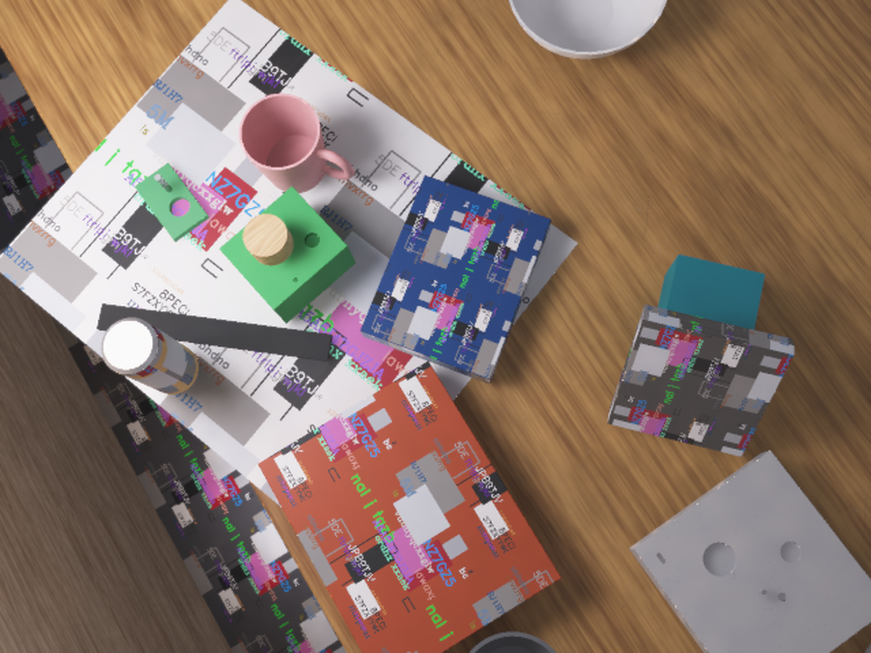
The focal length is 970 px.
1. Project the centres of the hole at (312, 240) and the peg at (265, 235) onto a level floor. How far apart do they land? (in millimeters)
approx. 41 millimeters
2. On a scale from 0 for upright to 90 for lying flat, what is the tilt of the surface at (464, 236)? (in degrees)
approx. 90°
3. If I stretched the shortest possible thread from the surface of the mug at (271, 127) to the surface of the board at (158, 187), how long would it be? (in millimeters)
approx. 75 millimeters
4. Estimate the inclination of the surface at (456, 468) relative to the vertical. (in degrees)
approx. 90°
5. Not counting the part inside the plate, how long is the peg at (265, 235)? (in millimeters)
approx. 32 millimeters
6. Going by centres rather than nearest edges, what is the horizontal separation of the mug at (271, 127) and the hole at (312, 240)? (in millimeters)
approx. 111 millimeters
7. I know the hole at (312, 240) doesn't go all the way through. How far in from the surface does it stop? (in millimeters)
approx. 6 millimeters
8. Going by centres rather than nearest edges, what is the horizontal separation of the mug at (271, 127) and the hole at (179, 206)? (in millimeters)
approx. 133 millimeters
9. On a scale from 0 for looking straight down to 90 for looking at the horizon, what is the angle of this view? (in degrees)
approx. 13°
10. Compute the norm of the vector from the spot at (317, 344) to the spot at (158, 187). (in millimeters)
approx. 250 millimeters
